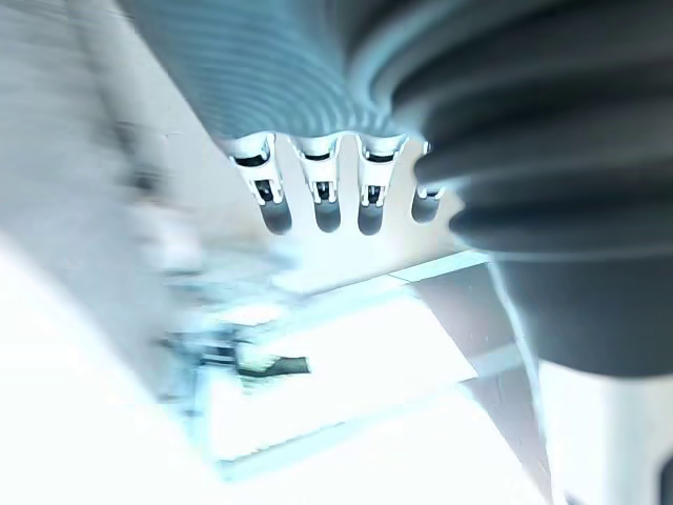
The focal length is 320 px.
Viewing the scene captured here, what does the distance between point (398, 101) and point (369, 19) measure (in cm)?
1.7

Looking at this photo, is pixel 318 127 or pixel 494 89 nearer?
pixel 494 89

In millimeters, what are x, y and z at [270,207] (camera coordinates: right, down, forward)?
(-34, -25, 146)

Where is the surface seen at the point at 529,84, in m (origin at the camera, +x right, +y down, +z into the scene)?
(0.033, -0.032, 0.057)

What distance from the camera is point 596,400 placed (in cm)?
7.3

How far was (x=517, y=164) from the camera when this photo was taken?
0.210 ft

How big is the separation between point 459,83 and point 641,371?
7.0 centimetres

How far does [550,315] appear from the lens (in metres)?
0.075

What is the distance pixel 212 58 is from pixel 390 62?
0.139ft

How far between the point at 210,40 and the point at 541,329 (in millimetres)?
103

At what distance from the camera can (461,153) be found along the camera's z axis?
0.071m

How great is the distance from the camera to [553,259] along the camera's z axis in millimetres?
71

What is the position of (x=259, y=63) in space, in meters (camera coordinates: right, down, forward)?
(-0.021, -0.047, 0.076)

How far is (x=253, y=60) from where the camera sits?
7.6 centimetres

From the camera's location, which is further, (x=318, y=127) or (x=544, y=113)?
(x=318, y=127)

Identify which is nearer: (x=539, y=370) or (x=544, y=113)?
(x=544, y=113)

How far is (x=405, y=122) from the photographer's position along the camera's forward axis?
0.076m

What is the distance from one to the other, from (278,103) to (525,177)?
64 millimetres

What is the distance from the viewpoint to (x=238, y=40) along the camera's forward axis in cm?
7.1

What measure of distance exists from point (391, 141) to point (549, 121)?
2.63 inches

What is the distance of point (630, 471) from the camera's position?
0.073 metres
